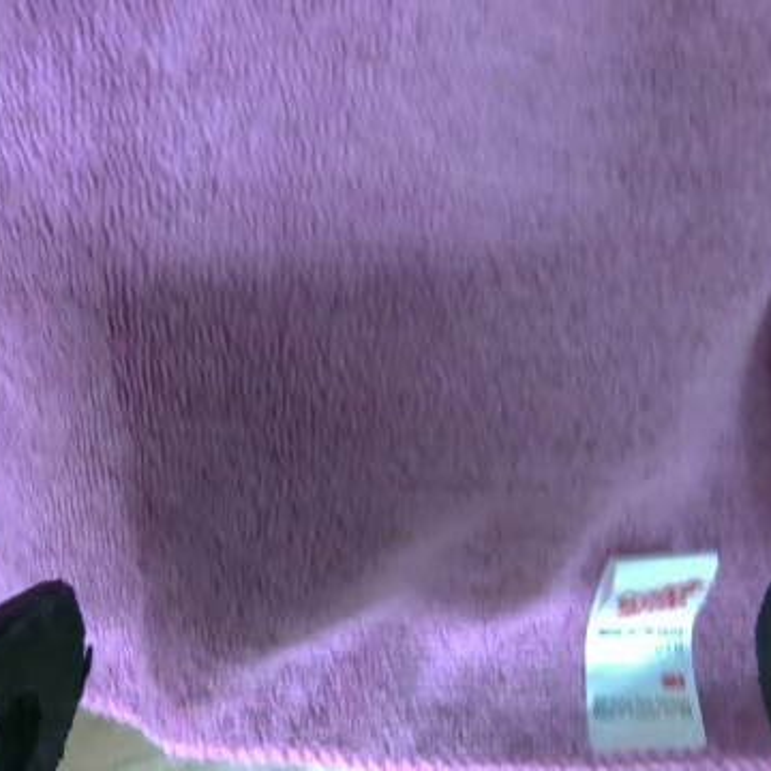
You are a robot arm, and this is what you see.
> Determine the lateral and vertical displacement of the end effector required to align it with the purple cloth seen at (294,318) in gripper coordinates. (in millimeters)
It's 21 mm to the left and 29 mm up in the gripper's frame.
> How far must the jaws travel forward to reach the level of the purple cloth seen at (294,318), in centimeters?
Roughly 4.8 cm ahead of the tips.
